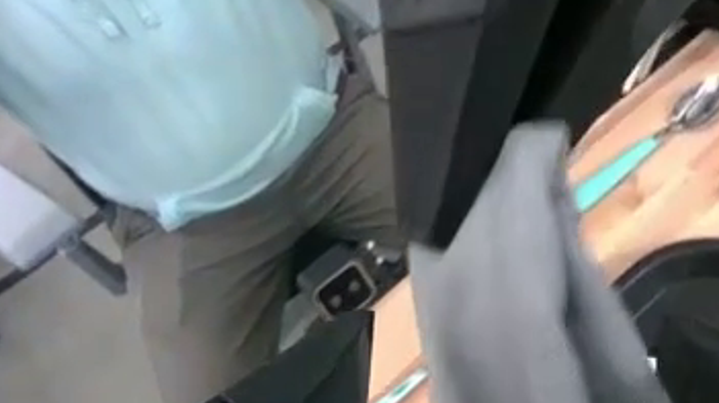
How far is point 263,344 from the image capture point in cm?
93.1

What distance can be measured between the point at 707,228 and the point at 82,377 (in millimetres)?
1566

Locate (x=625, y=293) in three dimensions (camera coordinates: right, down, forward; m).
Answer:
(0.183, 0.063, 0.436)

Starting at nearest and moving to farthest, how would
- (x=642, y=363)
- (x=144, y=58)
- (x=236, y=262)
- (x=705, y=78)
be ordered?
(x=642, y=363)
(x=705, y=78)
(x=144, y=58)
(x=236, y=262)

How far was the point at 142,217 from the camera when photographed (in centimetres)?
98.3

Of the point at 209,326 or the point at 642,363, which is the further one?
the point at 209,326

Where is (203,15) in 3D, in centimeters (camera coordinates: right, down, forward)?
(-16.8, -20.6, 78.7)

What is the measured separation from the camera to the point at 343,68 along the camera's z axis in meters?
1.025

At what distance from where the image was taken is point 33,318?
1894mm

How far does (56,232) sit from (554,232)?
950mm

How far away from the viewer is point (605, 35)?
0.096 meters

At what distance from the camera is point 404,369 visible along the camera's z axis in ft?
1.621

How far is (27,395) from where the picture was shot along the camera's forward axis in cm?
170.5

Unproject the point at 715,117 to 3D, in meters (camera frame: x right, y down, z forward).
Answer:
(0.303, -0.073, 0.532)

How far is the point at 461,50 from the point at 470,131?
0.039ft

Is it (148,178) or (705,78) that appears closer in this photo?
(705,78)

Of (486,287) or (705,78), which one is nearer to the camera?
(486,287)

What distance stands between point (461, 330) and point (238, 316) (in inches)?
33.42

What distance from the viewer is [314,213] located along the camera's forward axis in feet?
3.231

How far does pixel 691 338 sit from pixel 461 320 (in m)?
0.033

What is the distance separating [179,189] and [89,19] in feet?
0.753

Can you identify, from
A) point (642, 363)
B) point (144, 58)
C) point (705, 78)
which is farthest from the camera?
point (144, 58)

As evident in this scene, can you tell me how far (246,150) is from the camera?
0.891 meters
